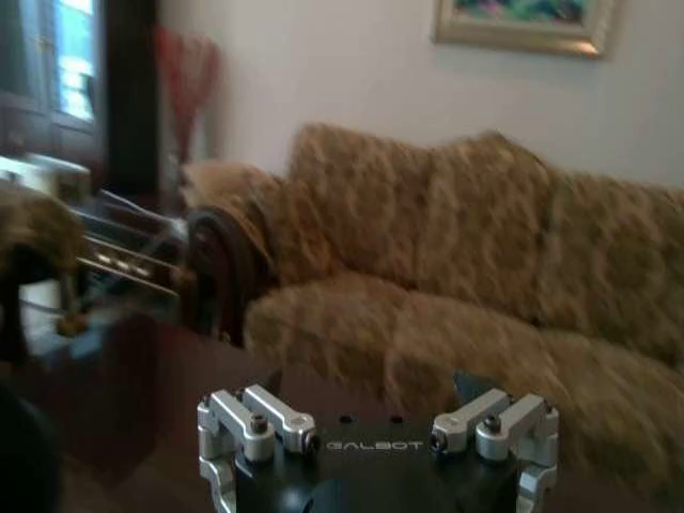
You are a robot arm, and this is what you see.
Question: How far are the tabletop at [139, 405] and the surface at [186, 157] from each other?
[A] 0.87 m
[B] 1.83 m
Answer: [B] 1.83 m

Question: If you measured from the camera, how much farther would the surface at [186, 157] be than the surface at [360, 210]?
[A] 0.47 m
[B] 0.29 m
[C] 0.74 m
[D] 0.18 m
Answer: [A] 0.47 m

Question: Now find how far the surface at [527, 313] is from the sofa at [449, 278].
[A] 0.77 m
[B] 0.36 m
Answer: [B] 0.36 m

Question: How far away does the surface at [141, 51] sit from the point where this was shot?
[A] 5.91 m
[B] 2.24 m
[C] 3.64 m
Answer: [B] 2.24 m

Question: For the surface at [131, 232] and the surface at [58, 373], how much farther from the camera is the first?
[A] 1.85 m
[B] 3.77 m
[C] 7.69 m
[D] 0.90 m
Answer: [D] 0.90 m

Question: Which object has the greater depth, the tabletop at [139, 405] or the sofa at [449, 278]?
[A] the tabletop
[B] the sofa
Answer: [B] the sofa

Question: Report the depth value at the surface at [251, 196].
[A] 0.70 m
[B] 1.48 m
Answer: [B] 1.48 m

